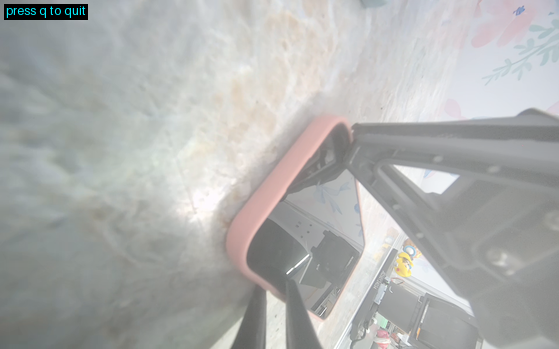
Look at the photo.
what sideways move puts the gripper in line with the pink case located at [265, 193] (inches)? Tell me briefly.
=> It's 0.1 in to the left.
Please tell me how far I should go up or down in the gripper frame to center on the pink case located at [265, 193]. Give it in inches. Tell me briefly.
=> Roughly 2.0 in up.
